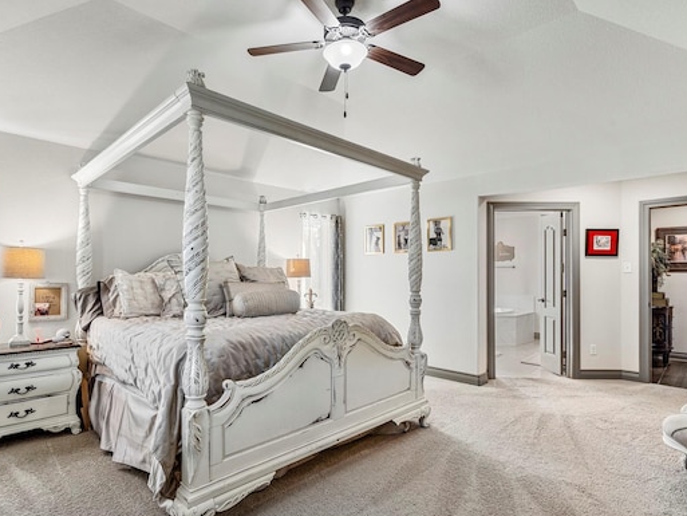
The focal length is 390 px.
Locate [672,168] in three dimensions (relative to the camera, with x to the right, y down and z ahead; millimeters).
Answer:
(2613, -710, 3246)

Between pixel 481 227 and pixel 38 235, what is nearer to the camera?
pixel 38 235

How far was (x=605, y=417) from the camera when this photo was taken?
3396mm

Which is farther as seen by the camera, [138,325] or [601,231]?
[601,231]

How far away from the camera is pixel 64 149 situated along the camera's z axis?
135 inches

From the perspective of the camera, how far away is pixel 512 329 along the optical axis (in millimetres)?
6742

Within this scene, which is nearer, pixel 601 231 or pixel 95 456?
pixel 95 456

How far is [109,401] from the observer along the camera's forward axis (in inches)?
102

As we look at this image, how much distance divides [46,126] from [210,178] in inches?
65.1

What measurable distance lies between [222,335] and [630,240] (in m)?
4.65

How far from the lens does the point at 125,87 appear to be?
3.18m

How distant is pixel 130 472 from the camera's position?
7.60ft

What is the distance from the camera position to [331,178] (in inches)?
216

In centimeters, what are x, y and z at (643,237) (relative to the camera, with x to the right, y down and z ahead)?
(333, -22, 451)

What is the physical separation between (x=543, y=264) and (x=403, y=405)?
10.6 ft

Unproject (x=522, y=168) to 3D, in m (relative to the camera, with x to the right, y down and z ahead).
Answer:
(1.81, -0.91, 4.08)

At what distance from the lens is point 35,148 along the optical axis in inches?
129

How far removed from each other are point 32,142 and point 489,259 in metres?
4.59

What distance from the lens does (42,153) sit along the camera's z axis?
3.32 meters

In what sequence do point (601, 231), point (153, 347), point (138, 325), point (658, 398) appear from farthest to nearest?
point (601, 231)
point (658, 398)
point (138, 325)
point (153, 347)

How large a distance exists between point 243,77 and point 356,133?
1.53m

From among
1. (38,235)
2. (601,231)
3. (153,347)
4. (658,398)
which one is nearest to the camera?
(153,347)

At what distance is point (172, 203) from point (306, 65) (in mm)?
1991
